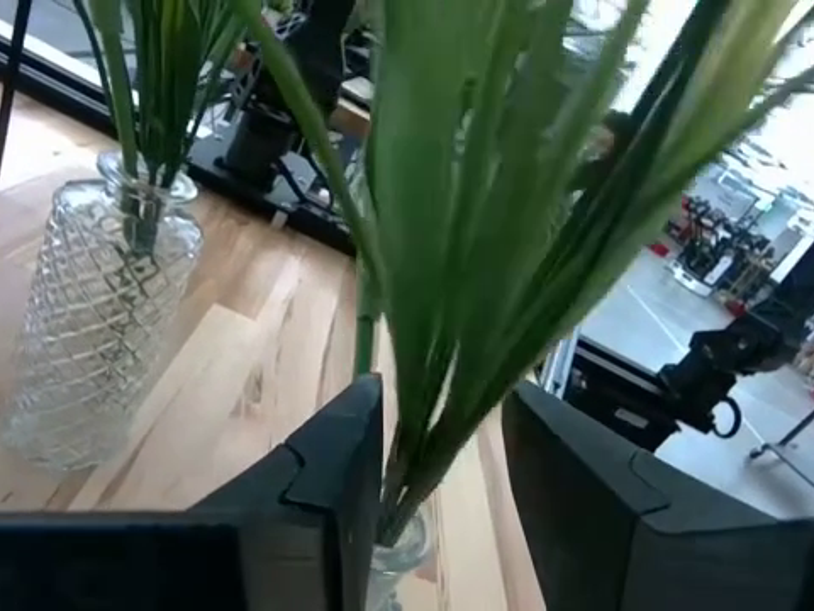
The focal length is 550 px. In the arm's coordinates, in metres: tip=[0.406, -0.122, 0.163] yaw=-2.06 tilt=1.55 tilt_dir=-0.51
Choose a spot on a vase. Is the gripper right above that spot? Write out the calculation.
Vase: pixel (119, 248)
Where the gripper would land: (450, 405)
Offset right in the picture ≈ -0.101 m
Offset up in the picture ≈ 0.099 m
Picture right, in the arm's axes = (cos(yaw), sin(yaw)) = (cos(-2.06), sin(-2.06)) = (-0.470, -0.883)
Picture up, in the arm's axes = (-sin(yaw), cos(yaw)) = (0.883, -0.470)
Move = offset right * picture right + offset up * picture up = -0.101 * (-0.470, -0.883) + 0.099 * (0.883, -0.470) = (0.135, 0.043) m
Goal = tip + move = (0.406, -0.122) + (0.135, 0.043) = (0.541, -0.079) m
Distance to move = sqrt(0.135^2 + 0.043^2) = 0.142 m
Lined up (within 0.02 m)? 0.142 >= 0.02, so no
